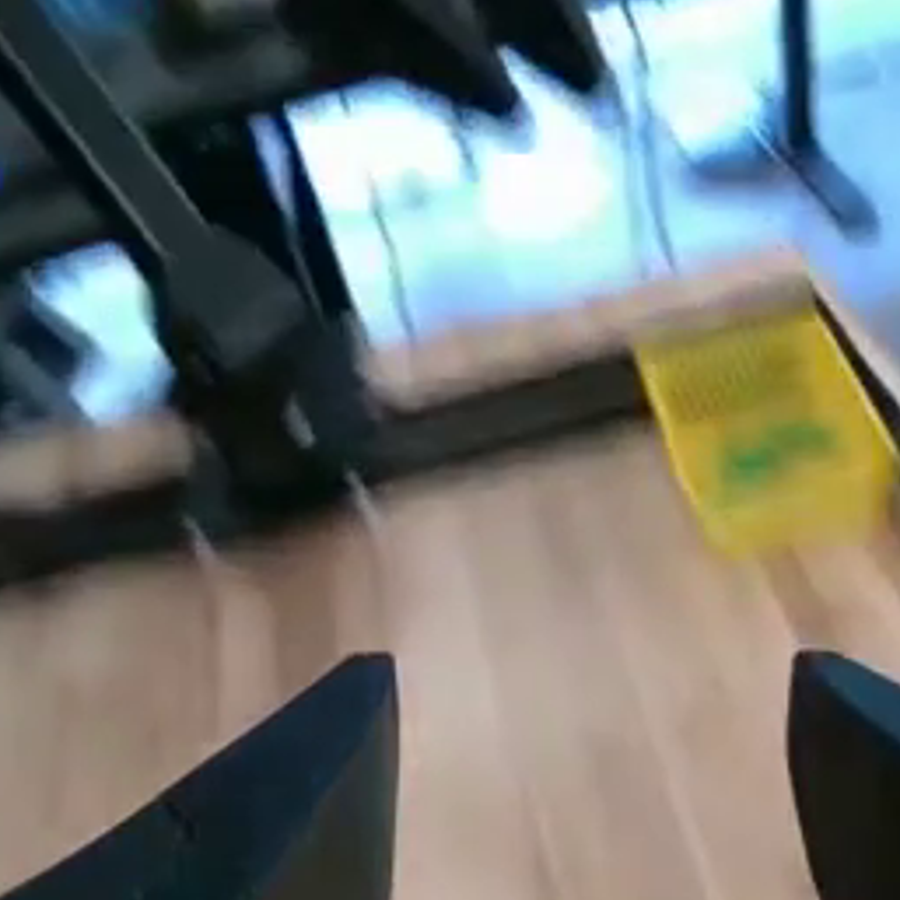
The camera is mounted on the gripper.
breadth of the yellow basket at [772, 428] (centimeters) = 11.7
